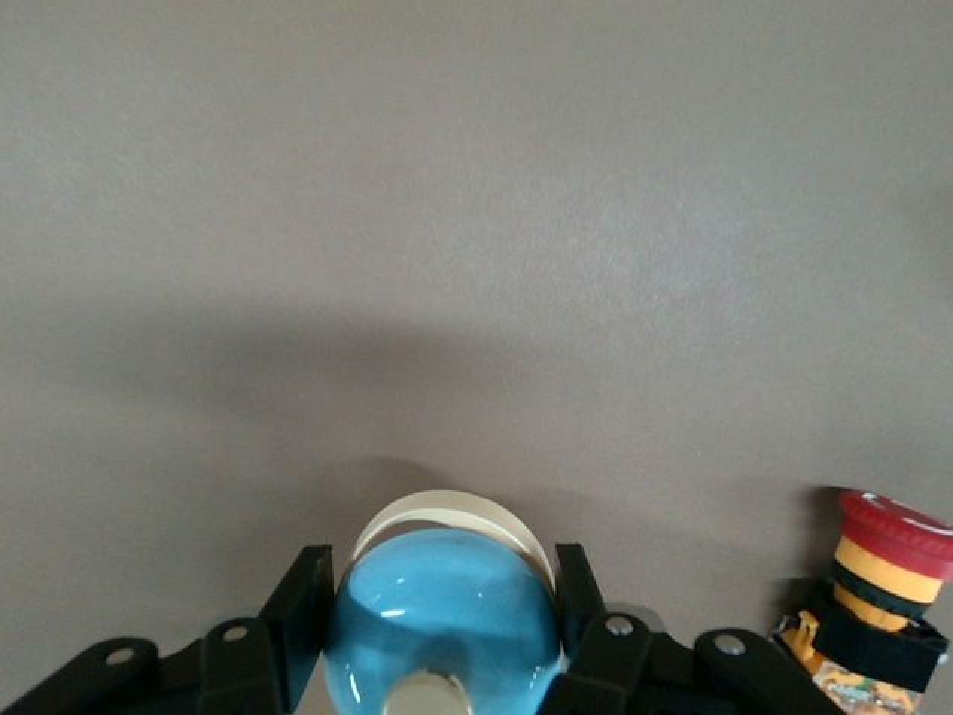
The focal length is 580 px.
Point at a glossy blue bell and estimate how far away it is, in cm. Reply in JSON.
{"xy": [440, 611], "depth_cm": 12.0}
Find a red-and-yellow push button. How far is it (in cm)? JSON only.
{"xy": [880, 581], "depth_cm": 17.8}
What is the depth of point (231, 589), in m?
0.206
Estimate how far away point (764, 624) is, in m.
0.206
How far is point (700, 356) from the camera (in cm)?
19.9
